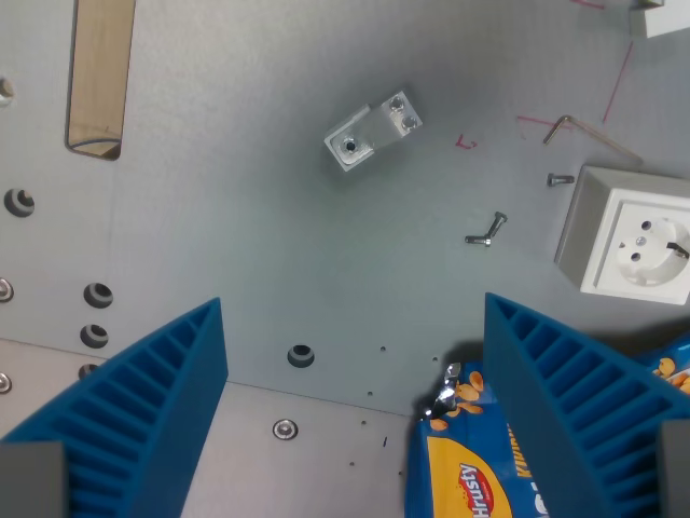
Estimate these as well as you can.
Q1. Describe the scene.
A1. A grey metal work surface with holes and red marks holds a small metal bracket, a few loose screws and an Allen key. A white wall socket sits on the right, with blue snack packaging below it. The two dark blue ribbed fingers of a gripper reach in from the lower corners.

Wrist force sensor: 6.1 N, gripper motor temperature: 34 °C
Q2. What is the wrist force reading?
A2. 6.1 N

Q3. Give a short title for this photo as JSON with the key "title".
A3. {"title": "Gripper over a metal workbench with small parts"}

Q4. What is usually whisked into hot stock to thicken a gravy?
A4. A cornflour slurry or a roux

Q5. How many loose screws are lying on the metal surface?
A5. Three loose screws

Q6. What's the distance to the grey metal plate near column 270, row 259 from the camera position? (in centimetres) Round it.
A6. 42

